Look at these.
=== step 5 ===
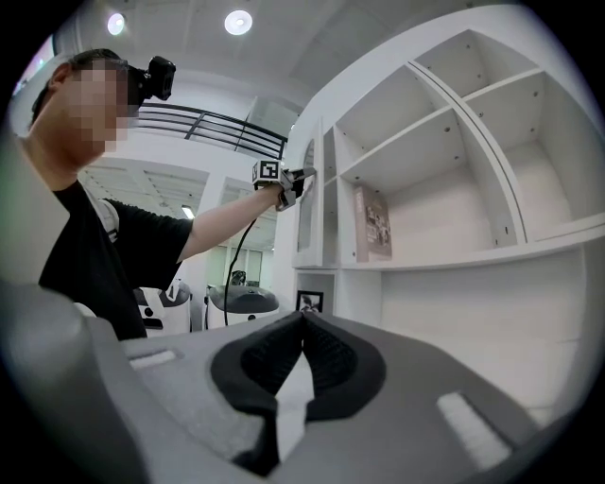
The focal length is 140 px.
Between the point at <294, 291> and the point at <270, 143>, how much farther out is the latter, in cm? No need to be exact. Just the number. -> 169
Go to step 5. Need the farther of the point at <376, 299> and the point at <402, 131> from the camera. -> point at <376, 299>
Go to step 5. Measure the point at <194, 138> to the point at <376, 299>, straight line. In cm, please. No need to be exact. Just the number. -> 293
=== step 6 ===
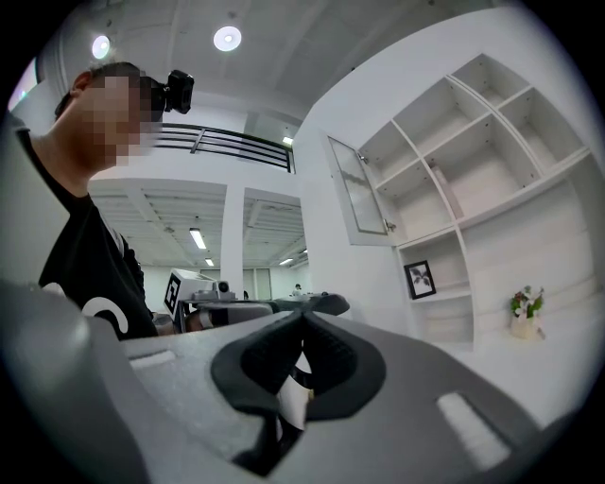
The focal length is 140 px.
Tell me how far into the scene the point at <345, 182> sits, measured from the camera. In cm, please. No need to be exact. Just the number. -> 57
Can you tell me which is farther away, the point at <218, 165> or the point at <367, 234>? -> point at <218, 165>
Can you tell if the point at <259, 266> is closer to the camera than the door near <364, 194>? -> Nope
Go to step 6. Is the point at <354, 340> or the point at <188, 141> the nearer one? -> point at <354, 340>
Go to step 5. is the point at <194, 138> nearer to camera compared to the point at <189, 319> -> Nope
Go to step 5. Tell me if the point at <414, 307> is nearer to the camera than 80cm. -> Yep
